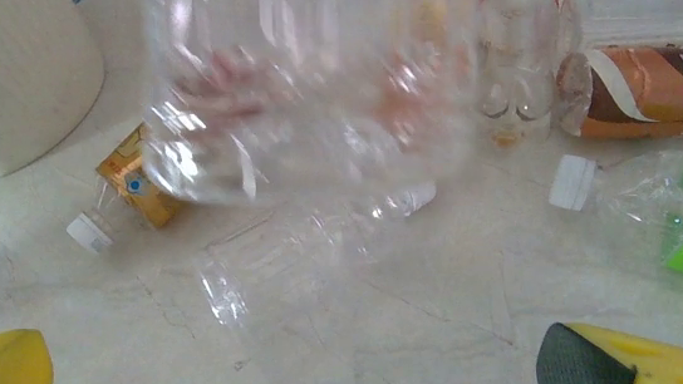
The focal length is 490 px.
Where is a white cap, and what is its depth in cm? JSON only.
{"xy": [575, 172], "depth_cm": 28.7}
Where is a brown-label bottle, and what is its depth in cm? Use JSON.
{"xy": [620, 93], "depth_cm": 29.7}
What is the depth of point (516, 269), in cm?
30.3
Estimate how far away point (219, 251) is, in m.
0.359
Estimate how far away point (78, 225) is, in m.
0.343
